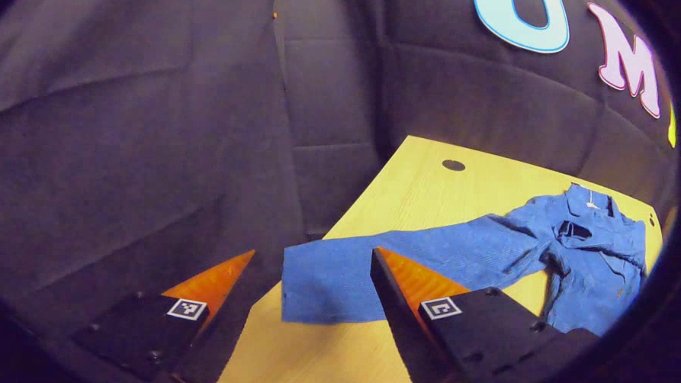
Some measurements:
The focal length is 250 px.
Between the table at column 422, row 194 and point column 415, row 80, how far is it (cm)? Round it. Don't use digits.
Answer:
Thirty-eight centimetres.
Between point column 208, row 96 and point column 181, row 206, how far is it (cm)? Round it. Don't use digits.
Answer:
Twenty-eight centimetres.
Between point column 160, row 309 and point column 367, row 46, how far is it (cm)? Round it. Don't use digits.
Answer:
Seventy-two centimetres.
